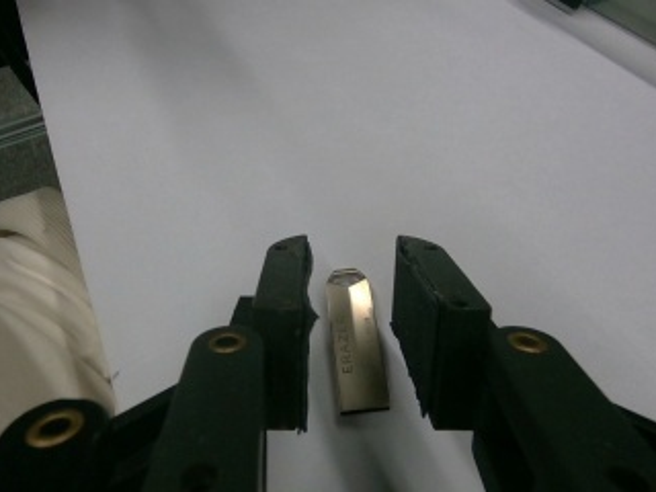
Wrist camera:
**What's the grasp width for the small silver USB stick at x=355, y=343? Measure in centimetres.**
1.3 cm.

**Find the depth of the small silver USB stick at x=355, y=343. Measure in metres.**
0.113 m.

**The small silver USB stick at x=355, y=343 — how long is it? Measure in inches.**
1.5 in.

